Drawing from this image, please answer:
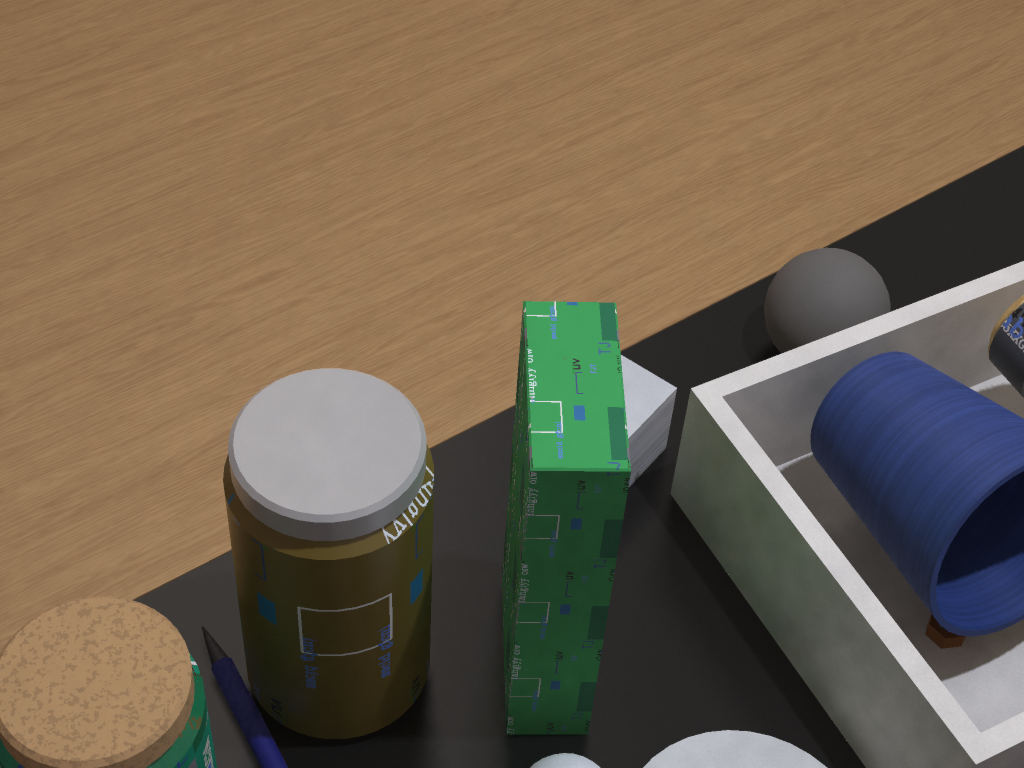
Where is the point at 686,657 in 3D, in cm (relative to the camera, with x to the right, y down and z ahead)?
(7.5, 11.7, 75.2)

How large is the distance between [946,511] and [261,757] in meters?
0.288

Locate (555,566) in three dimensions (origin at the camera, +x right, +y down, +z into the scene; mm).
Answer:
(16, 66, 631)

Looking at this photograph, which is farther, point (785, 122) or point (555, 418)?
point (785, 122)

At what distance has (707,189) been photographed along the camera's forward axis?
2019 mm

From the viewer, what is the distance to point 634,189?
6.605 ft

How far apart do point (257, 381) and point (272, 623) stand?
3.797 feet

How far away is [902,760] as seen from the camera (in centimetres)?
69.0

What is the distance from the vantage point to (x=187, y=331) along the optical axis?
72.35 inches

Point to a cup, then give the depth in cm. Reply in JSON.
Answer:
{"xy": [930, 483], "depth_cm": 69.0}

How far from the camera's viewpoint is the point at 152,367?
1803 mm

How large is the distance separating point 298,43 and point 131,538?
75.7 cm

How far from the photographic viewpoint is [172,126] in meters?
2.045

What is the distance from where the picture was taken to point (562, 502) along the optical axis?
1.974 ft

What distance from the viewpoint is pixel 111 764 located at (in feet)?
1.887

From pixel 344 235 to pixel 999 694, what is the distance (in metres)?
1.295

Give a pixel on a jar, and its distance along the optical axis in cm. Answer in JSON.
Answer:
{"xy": [332, 550], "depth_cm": 61.5}

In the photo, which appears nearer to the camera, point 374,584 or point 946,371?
point 374,584

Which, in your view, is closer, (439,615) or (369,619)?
(369,619)
